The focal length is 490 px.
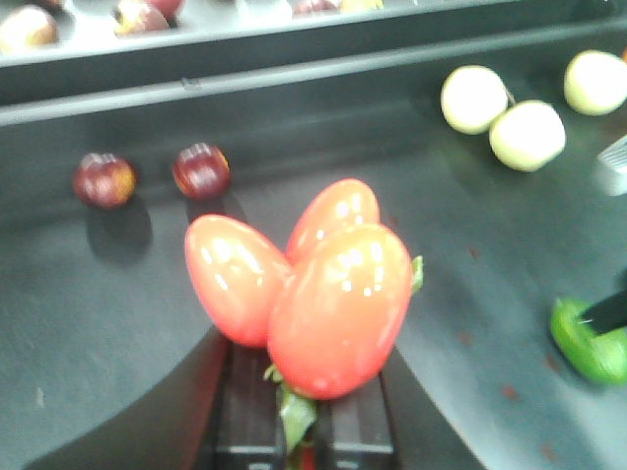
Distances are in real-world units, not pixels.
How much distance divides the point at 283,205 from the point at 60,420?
12.16 inches

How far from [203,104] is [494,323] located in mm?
421

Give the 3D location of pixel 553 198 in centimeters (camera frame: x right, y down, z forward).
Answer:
(29.7, -4.6, 61.2)

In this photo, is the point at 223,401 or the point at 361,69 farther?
the point at 361,69

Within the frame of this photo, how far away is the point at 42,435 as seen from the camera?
405 millimetres

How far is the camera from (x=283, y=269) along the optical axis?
0.331 ft

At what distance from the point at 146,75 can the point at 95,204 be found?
0.229 meters

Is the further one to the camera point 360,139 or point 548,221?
point 360,139

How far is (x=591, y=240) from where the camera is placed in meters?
0.572

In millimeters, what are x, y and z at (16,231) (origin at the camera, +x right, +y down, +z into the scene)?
(-326, -4, 530)

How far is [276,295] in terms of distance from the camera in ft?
0.310

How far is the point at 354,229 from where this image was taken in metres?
0.091

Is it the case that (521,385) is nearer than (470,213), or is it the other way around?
(521,385)

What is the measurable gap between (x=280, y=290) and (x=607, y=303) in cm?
42.7

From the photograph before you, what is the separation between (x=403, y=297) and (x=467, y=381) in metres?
0.409

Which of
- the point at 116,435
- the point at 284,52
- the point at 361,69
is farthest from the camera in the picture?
the point at 284,52

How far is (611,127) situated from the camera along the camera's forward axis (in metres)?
0.703

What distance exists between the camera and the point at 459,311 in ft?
1.653

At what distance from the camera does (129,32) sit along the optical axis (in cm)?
67.8

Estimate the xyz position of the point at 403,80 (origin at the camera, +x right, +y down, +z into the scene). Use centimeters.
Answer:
(12.9, -22.1, 68.9)

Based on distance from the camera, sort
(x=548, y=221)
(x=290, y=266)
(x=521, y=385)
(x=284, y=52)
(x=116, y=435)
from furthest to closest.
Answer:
(x=284, y=52) > (x=548, y=221) > (x=521, y=385) > (x=290, y=266) > (x=116, y=435)

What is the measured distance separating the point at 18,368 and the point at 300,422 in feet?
1.475

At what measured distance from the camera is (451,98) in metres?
0.647
